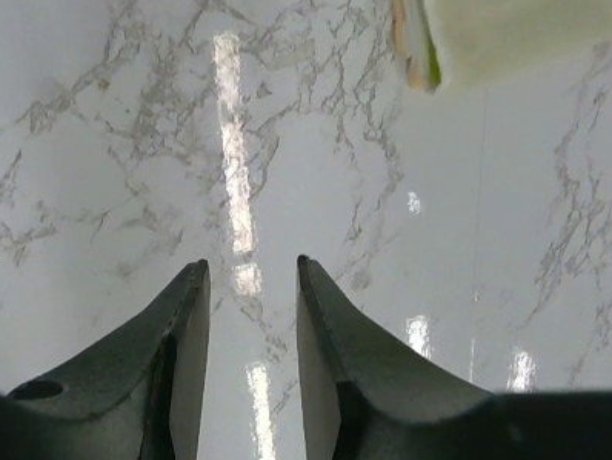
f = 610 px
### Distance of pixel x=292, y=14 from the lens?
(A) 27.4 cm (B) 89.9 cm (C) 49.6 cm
(A)

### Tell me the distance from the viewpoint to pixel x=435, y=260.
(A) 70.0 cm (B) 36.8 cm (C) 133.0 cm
(B)

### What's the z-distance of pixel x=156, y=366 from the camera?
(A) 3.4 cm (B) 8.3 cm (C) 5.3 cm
(B)

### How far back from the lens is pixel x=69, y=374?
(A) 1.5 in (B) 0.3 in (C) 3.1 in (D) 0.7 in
(C)

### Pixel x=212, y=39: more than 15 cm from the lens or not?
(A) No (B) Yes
(B)

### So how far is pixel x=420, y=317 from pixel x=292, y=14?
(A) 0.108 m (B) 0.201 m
(B)

